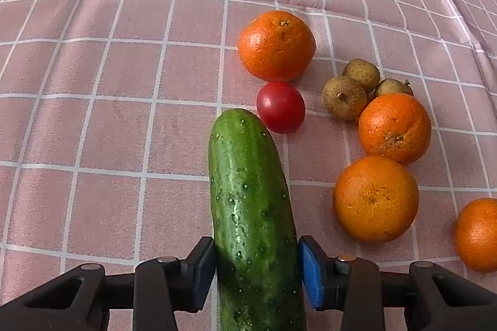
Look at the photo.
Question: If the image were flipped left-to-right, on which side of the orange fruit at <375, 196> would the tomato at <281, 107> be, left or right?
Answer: Right.

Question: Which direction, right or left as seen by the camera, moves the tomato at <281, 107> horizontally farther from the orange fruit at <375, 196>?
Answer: Left.

